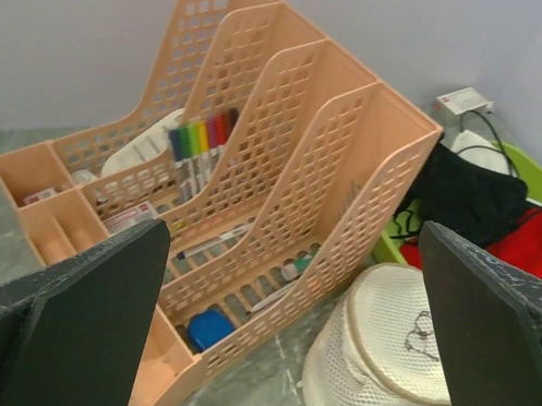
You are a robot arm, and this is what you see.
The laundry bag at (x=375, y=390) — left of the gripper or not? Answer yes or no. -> no
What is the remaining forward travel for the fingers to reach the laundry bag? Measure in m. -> 0.038
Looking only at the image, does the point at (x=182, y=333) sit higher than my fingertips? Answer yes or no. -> no
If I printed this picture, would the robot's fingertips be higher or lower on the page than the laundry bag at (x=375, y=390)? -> higher
